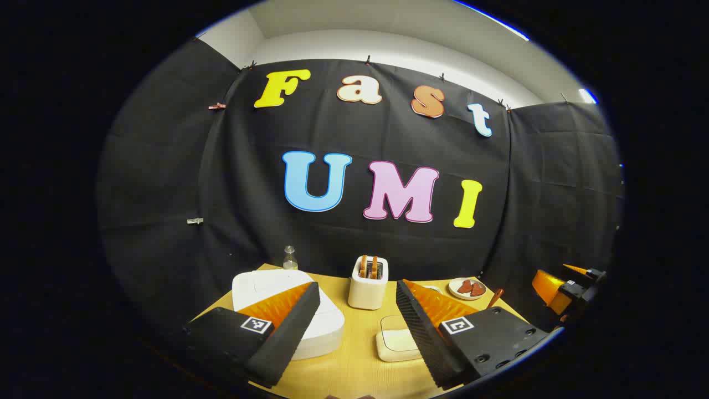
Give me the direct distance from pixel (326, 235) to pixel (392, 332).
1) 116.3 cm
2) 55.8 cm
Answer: 2) 55.8 cm
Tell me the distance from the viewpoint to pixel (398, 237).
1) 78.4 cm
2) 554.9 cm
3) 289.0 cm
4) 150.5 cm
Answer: 1) 78.4 cm
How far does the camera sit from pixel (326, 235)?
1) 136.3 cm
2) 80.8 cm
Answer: 2) 80.8 cm
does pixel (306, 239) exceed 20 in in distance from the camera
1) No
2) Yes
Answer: 2) Yes
